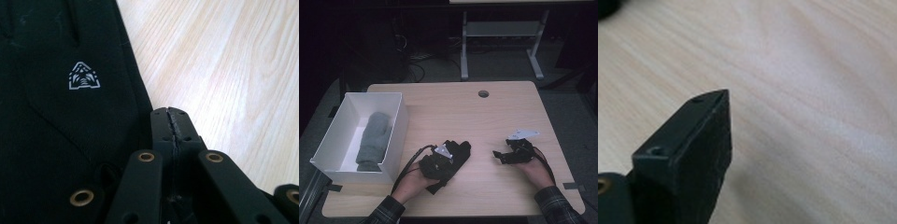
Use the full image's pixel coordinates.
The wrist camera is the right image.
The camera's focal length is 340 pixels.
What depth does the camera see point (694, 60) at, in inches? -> 5 inches.
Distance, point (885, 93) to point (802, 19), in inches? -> 2 inches.
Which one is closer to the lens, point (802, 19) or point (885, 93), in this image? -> Point (885, 93).
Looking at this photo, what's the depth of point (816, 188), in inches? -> 4 inches.
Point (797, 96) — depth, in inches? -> 5 inches.
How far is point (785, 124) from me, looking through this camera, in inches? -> 5 inches.
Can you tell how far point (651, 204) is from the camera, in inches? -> 3 inches.
